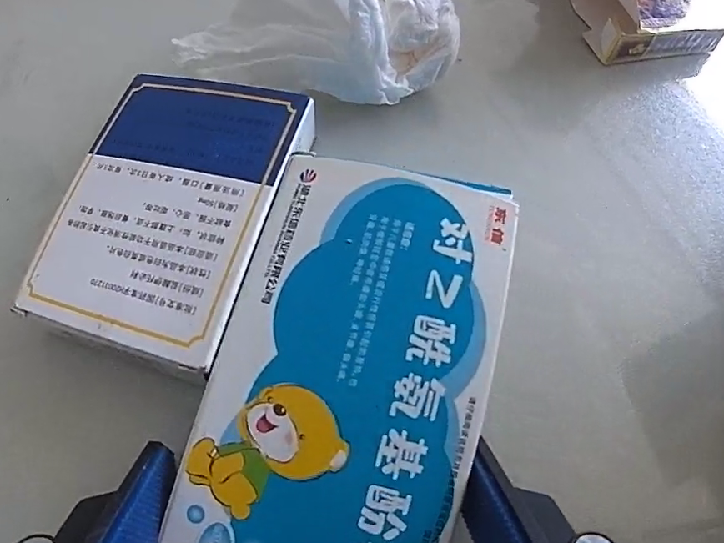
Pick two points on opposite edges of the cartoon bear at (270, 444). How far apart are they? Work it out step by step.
Physical size ≈ 3.4 cm
Edges: (197, 484), (331, 413)
Size in pixels = √((331 − 197)² + (484 − 413)²) = 152 px
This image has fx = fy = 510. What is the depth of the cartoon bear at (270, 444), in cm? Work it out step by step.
Depth = focal length × physical size / size in pixels = 510 × 3.4 / 152 = 11.4 cm
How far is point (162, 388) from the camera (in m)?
0.135
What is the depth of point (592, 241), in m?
0.145
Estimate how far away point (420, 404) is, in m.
0.108
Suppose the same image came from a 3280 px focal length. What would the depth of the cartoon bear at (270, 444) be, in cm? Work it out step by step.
Depth = focal length × physical size / size in pixels = 3280 × 3.4 / 152 = 73.4 cm
